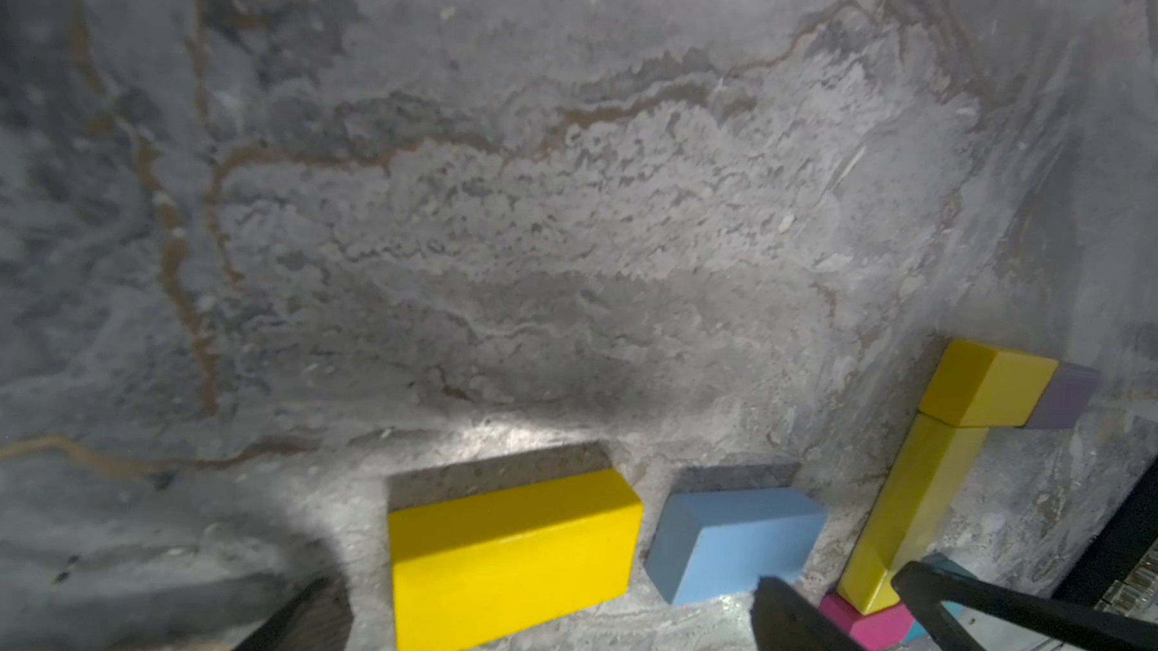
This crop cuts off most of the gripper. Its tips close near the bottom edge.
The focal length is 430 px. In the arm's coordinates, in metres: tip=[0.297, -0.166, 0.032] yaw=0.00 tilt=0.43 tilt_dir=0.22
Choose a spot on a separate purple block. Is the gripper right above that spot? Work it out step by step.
Separate purple block: at (1060, 399)
Where the gripper would land: (536, 577)
Offset right in the image ≈ 0.258 m
Offset up in the image ≈ -0.006 m, ignoring height (the point only appears above the landing spot because of the viewpoint)
Image right, in the arm's axes = (cos(yaw), sin(yaw)) = (cos(0.00), sin(0.00)) = (1.000, 0.000)
Image up, in the arm's axes = (-sin(yaw), cos(yaw)) = (0.000, 1.000)
Move = offset right × image right + offset up × image up = 0.258 × (1.000, 0.000) + (-0.006) × (0.000, 1.000) = (0.258, -0.006) m
Goal = tip + move = (0.297, -0.166) + (0.258, -0.006) = (0.555, -0.172) m
Length of the move = √(0.258² + (-0.006)²) = 0.258 m
Lined up (within 0.02 m)? 0.258 ≥ 0.02, so no
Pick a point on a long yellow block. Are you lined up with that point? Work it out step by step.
Long yellow block: at (988, 383)
Where the gripper would land: (536, 577)
Offset right in the image ≈ 0.184 m
Offset up in the image ≈ 0.015 m
Image right, in the arm's axes = (cos(yaw), sin(yaw)) = (cos(0.00), sin(0.00)) = (1.000, 0.000)
Image up, in the arm's axes = (-sin(yaw), cos(yaw)) = (0.000, 1.000)
Move = offset right × image right + offset up × image up = 0.184 × (1.000, 0.000) + 0.015 × (0.000, 1.000) = (0.184, 0.015) m
Goal = tip + move = (0.297, -0.166) + (0.184, 0.015) = (0.481, -0.151) m
Length of the move = √(0.184² + 0.015²) = 0.185 m
Lined up (within 0.02 m)? 0.185 ≥ 0.02, so no
